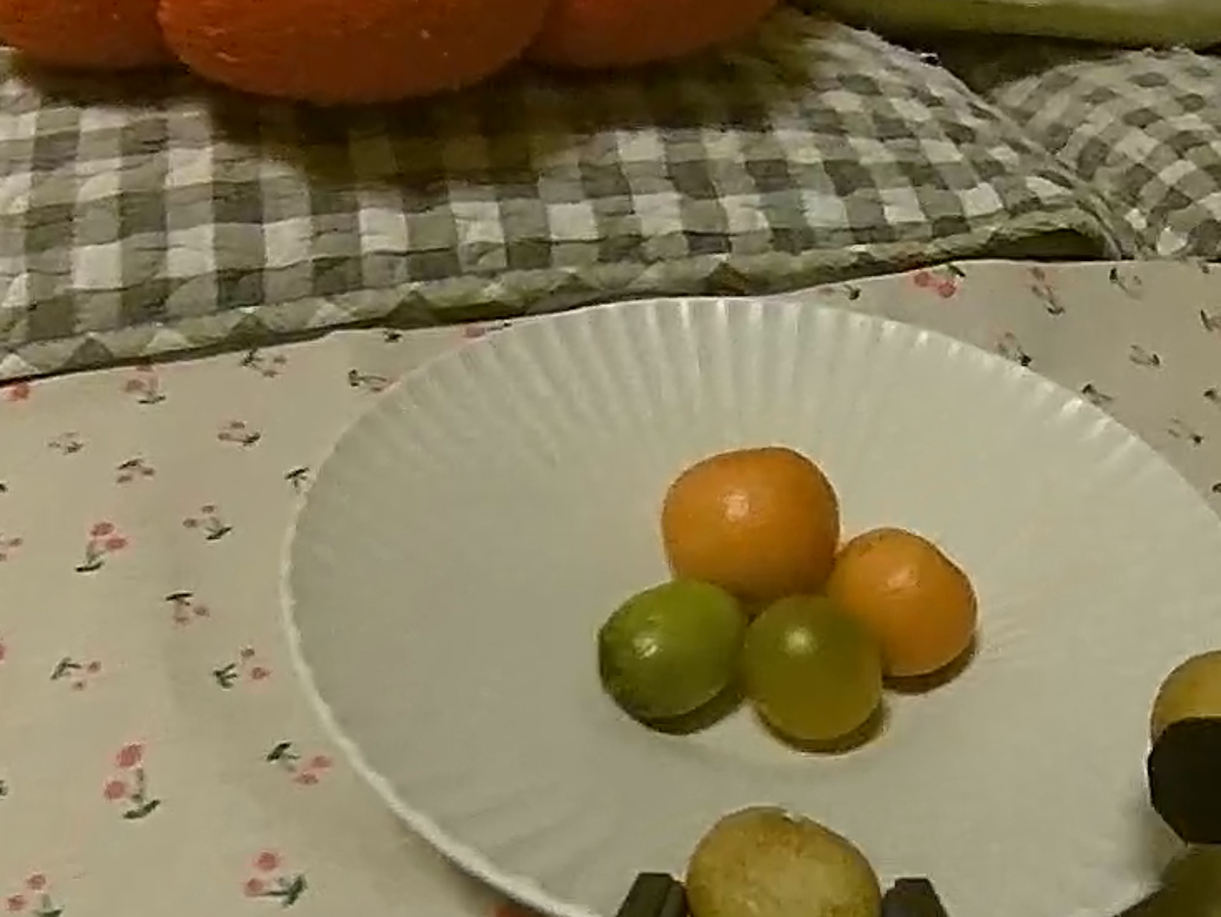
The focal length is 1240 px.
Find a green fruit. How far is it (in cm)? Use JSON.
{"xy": [667, 648], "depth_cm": 25.3}
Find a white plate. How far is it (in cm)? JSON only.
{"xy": [483, 513], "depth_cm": 28.0}
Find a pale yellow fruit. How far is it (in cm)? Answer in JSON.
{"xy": [787, 904], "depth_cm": 14.7}
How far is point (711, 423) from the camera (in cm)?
32.3
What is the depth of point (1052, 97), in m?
0.58
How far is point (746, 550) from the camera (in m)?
0.27
